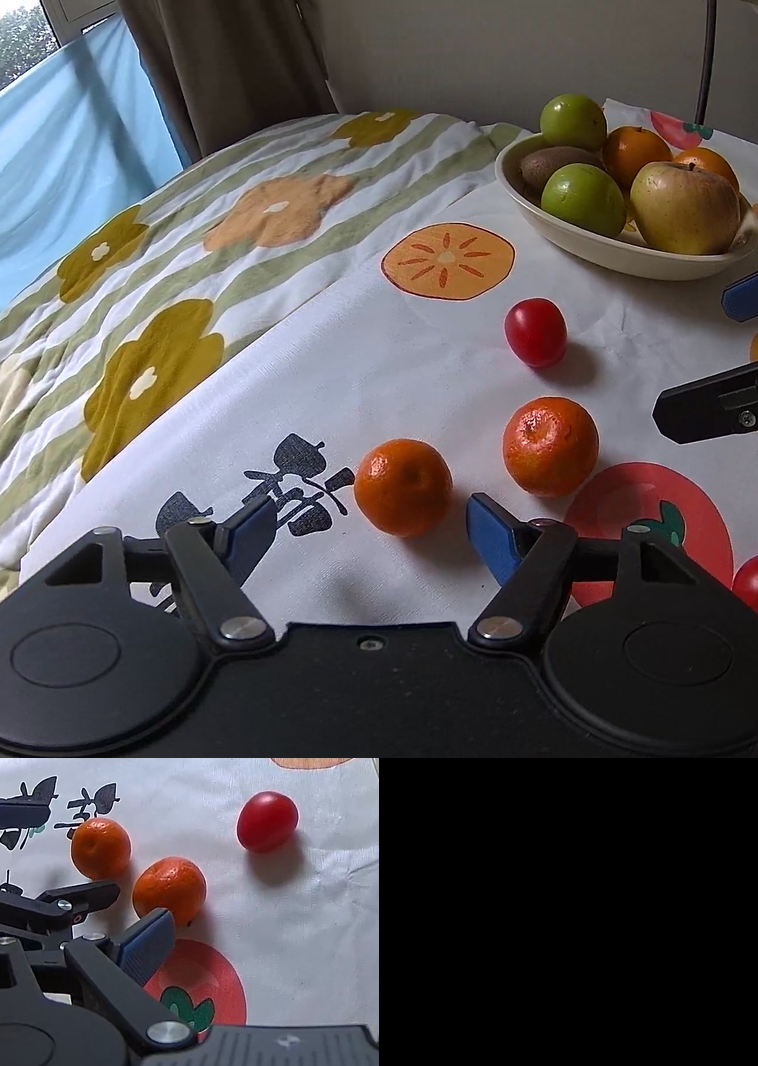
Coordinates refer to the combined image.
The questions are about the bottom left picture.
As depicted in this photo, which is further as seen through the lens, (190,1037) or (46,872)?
(46,872)

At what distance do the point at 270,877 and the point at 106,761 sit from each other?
0.172 m

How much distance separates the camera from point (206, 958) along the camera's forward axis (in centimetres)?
20.9

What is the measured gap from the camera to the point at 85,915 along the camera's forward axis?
207 mm

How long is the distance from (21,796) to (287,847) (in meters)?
0.232

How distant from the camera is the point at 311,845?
213 millimetres

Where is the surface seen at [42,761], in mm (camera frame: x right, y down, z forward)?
(-138, -124, 333)

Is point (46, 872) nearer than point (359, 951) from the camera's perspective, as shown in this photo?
No

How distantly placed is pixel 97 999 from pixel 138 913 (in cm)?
13.2

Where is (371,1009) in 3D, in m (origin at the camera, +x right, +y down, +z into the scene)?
(0.079, 0.048, 0.170)

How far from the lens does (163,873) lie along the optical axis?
20.3cm

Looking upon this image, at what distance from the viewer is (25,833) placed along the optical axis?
298 mm

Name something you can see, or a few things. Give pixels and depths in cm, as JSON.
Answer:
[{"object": "red tomato", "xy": [268, 820], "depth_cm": 20.6}, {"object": "white printed cloth", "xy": [325, 875], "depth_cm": 20.3}]

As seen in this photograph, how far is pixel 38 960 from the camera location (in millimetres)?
93

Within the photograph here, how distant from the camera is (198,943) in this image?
0.702 ft

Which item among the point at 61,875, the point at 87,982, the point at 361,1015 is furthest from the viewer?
the point at 61,875

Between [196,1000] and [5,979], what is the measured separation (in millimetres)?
123

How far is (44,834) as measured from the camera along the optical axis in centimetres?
29.0
